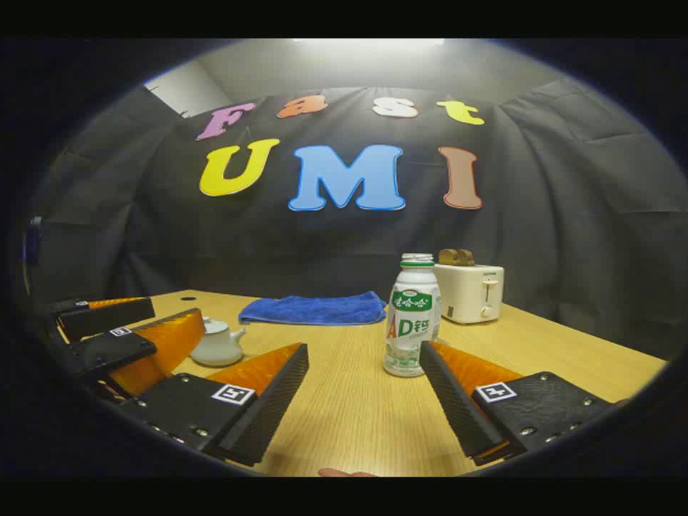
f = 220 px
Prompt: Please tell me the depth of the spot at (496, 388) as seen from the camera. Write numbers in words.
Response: Six centimetres

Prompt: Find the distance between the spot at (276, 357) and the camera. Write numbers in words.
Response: Twelve centimetres

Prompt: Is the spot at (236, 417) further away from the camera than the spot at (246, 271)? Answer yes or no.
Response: No

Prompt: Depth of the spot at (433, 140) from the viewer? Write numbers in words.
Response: Sixty-two centimetres

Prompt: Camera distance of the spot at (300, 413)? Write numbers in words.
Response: Fifteen centimetres

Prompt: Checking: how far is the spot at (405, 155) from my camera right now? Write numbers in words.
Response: Sixty-three centimetres

